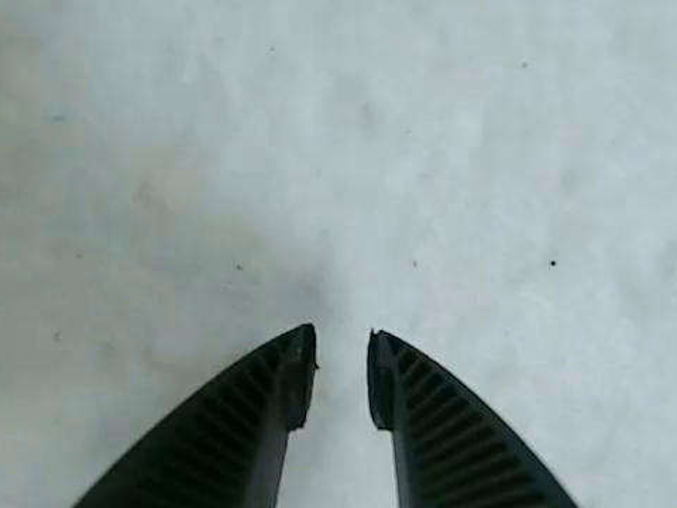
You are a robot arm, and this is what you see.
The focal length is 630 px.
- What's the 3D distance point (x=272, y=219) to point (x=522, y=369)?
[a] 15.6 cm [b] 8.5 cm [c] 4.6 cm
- b
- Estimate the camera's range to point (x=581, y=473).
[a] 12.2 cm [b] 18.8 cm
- b
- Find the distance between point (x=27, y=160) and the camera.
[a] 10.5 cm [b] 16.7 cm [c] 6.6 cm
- b
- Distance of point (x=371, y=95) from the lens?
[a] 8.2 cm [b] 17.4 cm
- b
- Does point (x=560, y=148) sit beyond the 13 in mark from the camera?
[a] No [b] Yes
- a
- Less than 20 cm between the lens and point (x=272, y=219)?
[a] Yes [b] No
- a
